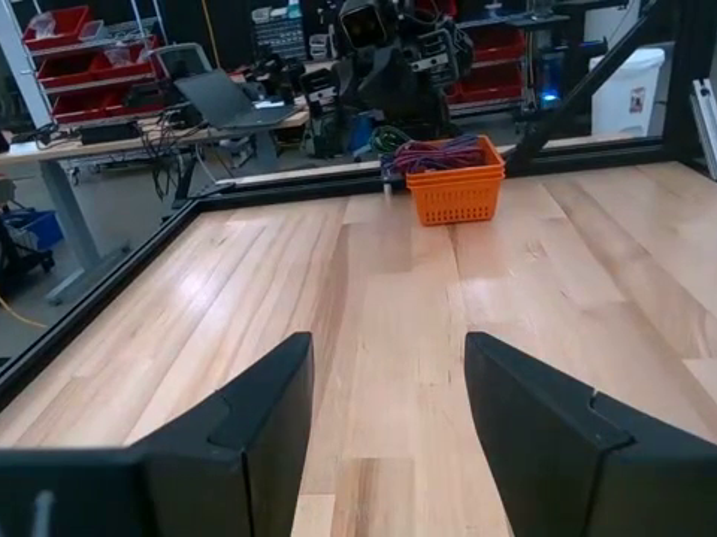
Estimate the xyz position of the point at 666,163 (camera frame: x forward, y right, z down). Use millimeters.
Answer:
(683, 433, -148)

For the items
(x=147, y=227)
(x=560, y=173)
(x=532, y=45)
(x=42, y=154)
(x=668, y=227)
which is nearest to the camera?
(x=668, y=227)

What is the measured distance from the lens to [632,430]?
2.47 inches

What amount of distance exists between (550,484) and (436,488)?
228mm

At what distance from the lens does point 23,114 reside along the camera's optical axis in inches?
197.94

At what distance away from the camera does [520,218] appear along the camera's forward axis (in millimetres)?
590

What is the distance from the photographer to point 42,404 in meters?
0.39

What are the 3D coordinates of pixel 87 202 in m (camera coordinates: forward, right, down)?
(4.219, -2.403, -0.589)

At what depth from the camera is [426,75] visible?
554mm

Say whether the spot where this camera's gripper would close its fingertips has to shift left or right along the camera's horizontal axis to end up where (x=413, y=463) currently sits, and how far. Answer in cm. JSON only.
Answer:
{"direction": "right", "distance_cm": 2.5}

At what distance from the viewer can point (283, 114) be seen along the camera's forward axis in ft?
6.77

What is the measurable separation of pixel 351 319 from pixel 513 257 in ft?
0.62

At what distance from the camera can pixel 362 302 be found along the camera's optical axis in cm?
47.1

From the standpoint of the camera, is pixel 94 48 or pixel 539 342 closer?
pixel 539 342

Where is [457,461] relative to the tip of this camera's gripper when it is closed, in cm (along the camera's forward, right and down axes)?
(18.2, 5.2, 9.7)

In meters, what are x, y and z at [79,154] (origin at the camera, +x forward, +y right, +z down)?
(2.196, -1.286, -0.527)

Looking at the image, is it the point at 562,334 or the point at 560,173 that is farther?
the point at 560,173

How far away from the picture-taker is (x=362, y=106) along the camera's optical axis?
0.53 m

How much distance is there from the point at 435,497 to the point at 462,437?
4.7 centimetres

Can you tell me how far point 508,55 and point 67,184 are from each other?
11.305ft

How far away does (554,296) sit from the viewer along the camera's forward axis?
17.08 inches

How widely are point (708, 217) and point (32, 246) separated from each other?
3.65m

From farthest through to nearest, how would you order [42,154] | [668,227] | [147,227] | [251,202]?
[147,227]
[42,154]
[251,202]
[668,227]

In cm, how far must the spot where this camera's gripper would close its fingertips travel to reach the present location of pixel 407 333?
31.0

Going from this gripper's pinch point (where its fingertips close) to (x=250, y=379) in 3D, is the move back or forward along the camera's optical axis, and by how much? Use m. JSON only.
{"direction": "back", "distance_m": 0.029}

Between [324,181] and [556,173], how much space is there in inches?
14.10

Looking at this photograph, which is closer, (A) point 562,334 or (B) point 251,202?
(A) point 562,334
